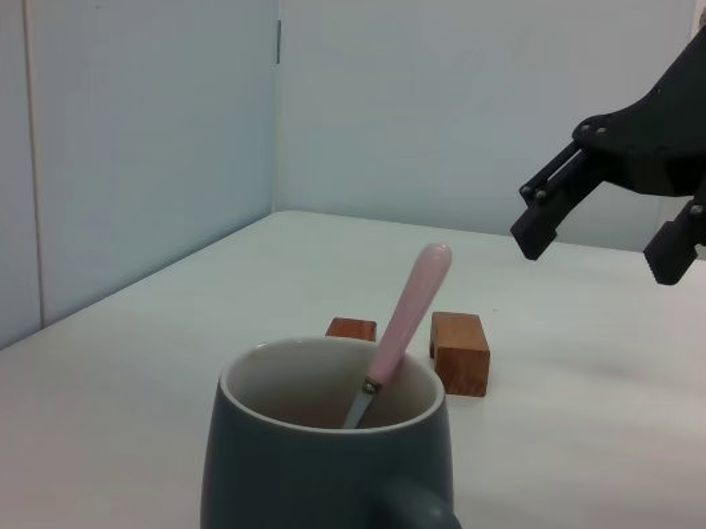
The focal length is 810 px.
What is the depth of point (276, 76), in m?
0.861
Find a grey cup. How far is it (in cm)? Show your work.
Location: (319, 492)
Edge pixels: (207, 461), (450, 461)
Apparent span = 450 - 207 = 243 px
True span ≈ 8.3 cm
Depth = focal length × true span / apparent span = 810 × 8.3 / 243 = 27.7 cm
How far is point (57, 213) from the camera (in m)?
0.548
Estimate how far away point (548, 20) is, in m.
0.772
